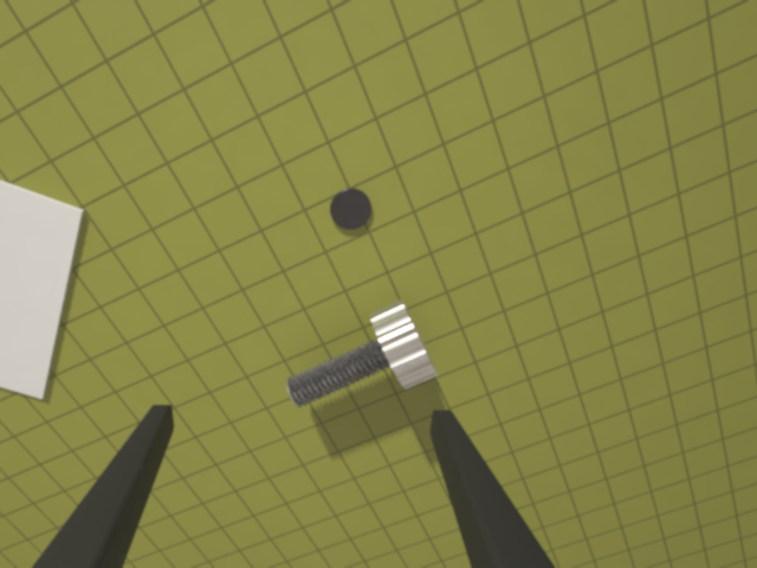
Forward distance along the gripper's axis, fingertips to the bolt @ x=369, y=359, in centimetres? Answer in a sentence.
The bolt @ x=369, y=359 lies ahead of the gripper tips, along the gripper axis, by 6.9 centimetres.
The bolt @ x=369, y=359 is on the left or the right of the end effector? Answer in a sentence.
For alignment with the bolt @ x=369, y=359, the direction of travel is right.
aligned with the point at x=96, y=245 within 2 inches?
no
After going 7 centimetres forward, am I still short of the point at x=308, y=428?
yes
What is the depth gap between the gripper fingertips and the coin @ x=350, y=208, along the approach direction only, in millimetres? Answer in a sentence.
In the gripper's forward direction, the gap from the tips to the coin @ x=350, y=208 measures 94 millimetres.
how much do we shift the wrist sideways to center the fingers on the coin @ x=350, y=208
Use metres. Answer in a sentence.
To be in line with the coin @ x=350, y=208, the fingertips should slide 0.020 metres to the right.
